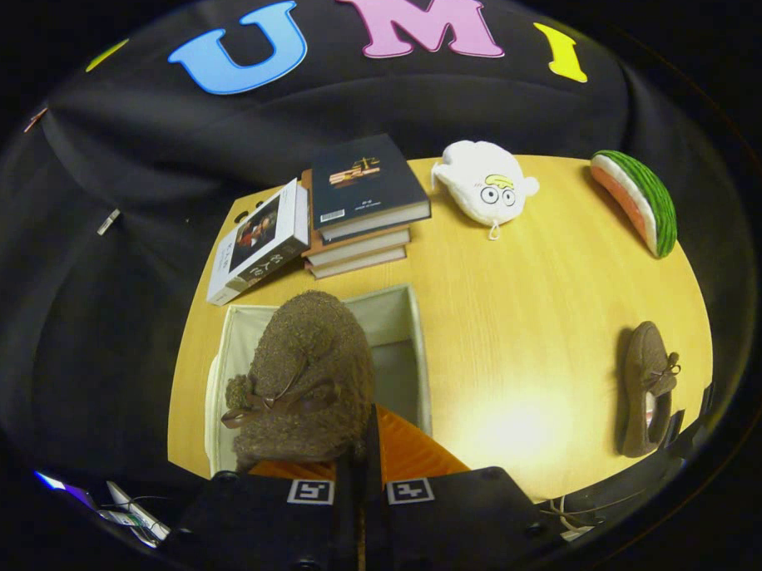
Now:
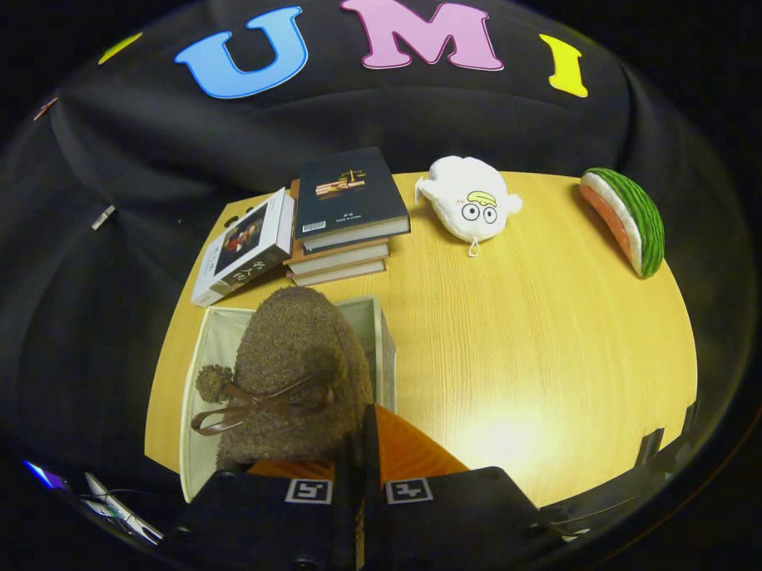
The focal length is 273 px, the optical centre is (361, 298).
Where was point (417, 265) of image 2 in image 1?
[438, 251]
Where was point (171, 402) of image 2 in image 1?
[194, 407]
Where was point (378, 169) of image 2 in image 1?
[392, 156]
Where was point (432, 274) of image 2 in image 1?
[454, 260]
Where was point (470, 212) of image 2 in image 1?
[489, 195]
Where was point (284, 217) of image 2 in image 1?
[300, 208]
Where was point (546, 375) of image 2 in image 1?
[573, 357]
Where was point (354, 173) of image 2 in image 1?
[368, 160]
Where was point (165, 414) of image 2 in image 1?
[187, 419]
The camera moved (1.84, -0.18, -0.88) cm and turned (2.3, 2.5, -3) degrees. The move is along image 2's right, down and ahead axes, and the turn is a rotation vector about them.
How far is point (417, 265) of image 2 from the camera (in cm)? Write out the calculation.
Match in image 1: (438, 251)
Lens distortion: too large to triangulate
Estimated depth ≈ 45.9 cm
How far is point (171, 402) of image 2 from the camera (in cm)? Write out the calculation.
Match in image 1: (194, 407)
Lens distortion: too large to triangulate
Estimated depth ≈ 40.5 cm
